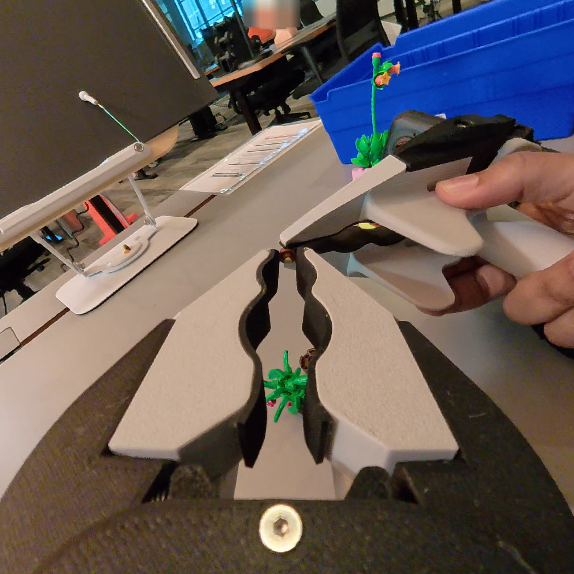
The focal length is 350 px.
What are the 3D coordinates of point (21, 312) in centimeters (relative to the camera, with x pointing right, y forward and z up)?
(-44.0, 58.9, -4.3)

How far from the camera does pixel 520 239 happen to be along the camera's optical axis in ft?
0.533

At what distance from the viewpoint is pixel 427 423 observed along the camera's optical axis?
0.226ft

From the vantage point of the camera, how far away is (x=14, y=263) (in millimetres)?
1855

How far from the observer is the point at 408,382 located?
0.255 ft

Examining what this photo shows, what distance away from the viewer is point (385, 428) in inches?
2.67

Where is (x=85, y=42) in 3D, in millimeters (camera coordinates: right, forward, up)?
(-250, 441, 303)

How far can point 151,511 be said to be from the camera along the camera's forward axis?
0.052 m

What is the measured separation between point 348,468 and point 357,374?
1.9cm

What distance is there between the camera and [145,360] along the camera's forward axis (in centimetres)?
8.3

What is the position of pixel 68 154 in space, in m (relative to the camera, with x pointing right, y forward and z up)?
(-0.267, 0.433, 0.161)

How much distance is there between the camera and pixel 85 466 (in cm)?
6.1

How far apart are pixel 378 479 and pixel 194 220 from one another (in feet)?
1.846

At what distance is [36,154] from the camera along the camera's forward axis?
42.1 centimetres
